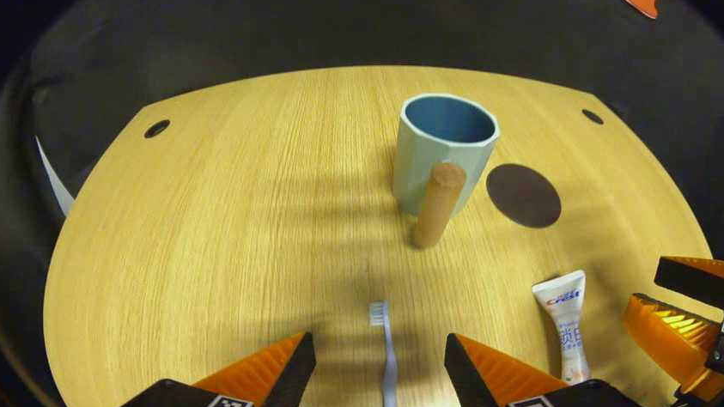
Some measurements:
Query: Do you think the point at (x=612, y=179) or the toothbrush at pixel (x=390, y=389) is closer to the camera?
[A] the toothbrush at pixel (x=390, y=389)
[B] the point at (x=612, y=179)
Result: A
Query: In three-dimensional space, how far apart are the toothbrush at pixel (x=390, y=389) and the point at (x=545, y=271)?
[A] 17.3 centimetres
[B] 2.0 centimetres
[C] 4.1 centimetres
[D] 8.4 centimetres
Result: A
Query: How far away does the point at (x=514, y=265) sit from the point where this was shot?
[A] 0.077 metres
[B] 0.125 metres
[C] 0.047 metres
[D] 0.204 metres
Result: D
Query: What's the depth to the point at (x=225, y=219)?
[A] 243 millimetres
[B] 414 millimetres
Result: A
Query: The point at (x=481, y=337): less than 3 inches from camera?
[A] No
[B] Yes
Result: A
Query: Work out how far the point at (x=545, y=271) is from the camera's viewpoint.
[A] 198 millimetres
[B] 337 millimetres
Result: A
